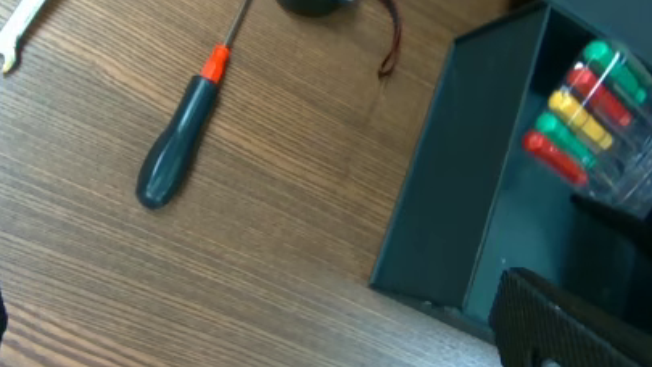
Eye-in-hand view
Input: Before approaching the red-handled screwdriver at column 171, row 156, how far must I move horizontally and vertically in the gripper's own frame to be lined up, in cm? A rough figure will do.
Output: 4 cm to the left, 7 cm down.
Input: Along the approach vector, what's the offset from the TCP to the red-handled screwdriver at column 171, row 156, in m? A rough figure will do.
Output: 0.17 m.
